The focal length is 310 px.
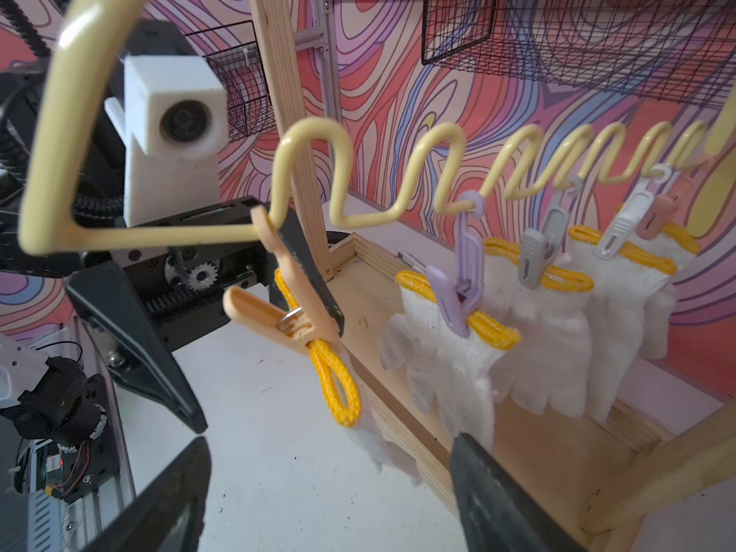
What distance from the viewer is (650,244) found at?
0.286 m

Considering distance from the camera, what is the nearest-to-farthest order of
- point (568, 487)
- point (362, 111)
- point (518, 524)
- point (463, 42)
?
1. point (518, 524)
2. point (568, 487)
3. point (463, 42)
4. point (362, 111)

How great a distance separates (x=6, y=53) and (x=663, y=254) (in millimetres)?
865

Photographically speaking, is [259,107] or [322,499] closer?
[322,499]

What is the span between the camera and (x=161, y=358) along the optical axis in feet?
0.407

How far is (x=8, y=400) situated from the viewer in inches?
13.26

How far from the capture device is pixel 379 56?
2.251 feet

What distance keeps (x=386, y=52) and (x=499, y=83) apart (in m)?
0.261

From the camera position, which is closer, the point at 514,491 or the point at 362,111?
the point at 514,491

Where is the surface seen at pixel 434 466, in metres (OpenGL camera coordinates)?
(0.078, -0.215, -0.386)

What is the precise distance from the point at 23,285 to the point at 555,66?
1007mm

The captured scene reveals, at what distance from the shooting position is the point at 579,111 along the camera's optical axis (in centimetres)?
49.0

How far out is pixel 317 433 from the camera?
0.459 metres

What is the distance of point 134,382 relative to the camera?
0.134 m

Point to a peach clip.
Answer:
(295,330)

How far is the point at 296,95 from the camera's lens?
1.422 ft

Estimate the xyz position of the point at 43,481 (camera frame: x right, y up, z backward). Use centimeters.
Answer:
(-48.2, -28.5, -40.6)

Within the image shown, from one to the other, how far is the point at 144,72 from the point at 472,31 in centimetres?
58.0
